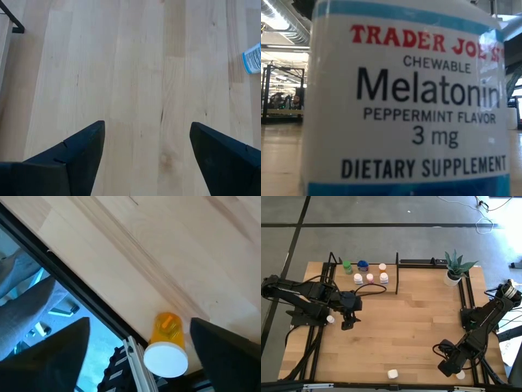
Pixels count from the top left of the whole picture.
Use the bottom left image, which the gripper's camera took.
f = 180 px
The distance from the gripper fingertips to the white cap at (168, 344) is what? Measure in millimetres. No need to be exact. -> 76 mm.
